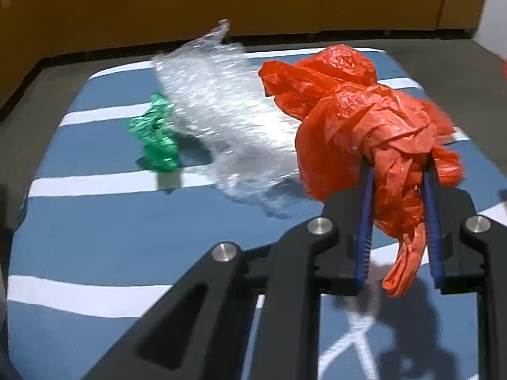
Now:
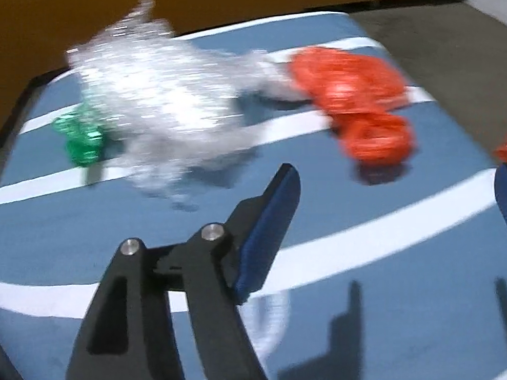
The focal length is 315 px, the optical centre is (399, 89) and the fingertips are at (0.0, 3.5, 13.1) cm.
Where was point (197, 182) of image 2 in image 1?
[288, 193]
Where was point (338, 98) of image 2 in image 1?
[409, 133]
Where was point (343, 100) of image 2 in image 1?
[412, 134]
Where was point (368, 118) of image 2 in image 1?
[433, 151]
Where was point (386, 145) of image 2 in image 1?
[447, 173]
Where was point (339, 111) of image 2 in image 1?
[410, 143]
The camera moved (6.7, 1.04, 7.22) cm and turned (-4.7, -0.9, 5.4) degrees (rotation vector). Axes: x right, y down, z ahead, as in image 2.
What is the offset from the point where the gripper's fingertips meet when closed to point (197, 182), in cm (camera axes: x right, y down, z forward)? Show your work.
In image 1: (288, 193)
Lens distortion: too large to triangulate
Depth ≈ 19.9 cm
Right of the camera ≈ -15.6 cm
Down from the camera ≈ 7.1 cm
From the fingertips = (right, down, depth) - fingertips = (-15.6, 7.1, 19.9) - (0.0, 3.5, 13.1) = (-15.6, 3.6, 6.8) cm
Would the fingertips close on that exact spot? no
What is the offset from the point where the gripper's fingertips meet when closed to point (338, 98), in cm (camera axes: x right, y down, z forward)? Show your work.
In image 1: (409, 133)
Lens distortion: small
Without the rotation = (409, 133) rotated by (4.7, 0.9, -5.4) degrees = (417, 106)
Parallax in x = 417 - 338 = 79 px
Pixels from centre = 417 - 399 = 18 px
Depth = (focal length * move right - pixels from centre * move ahead) / parallax = (315 * 6.7 - 18 * 7.22) / 79 = (2110.5 - 129.96) / 79 = 1980.54 / 79 = 25.1 cm
Right of the camera = (x - centre x) * depth / focal length = (338 - 399) * 25.1 / 315 = -4.9 cm
Down from the camera = (y - centre y) * depth / focal length = (98 - 89) * 25.1 / 315 = 0.7 cm
From the fingertips = (right, down, depth) - fingertips = (-4.9, 0.7, 25.1) - (0.0, 3.5, 13.1) = (-4.9, -2.8, 12.0) cm
Would the fingertips close on that exact spot? no
